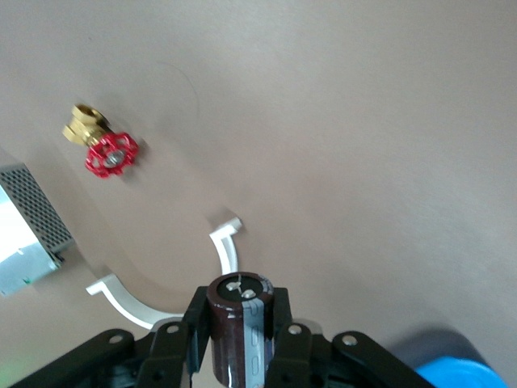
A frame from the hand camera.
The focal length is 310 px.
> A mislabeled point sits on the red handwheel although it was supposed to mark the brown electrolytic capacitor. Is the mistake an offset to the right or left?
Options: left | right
left
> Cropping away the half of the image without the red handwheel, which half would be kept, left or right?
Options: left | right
left
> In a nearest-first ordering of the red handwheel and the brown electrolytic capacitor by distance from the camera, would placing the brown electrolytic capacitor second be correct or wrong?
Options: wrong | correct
wrong
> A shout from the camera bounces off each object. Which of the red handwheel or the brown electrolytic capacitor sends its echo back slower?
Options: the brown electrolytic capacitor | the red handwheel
the red handwheel
